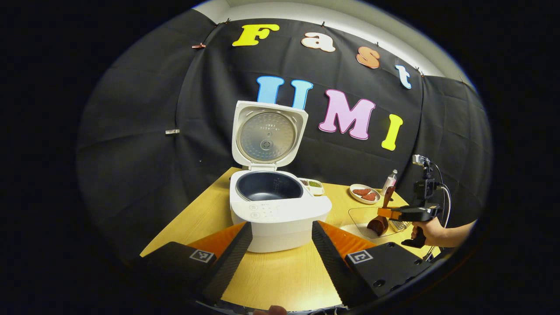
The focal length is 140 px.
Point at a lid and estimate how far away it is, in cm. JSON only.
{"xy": [269, 124], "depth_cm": 41.7}
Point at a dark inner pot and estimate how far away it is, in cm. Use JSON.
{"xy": [263, 185], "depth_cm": 51.3}
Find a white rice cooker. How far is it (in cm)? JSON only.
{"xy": [273, 202], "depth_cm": 28.1}
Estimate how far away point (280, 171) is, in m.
0.52
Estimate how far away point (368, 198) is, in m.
0.65
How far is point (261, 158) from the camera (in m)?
0.48
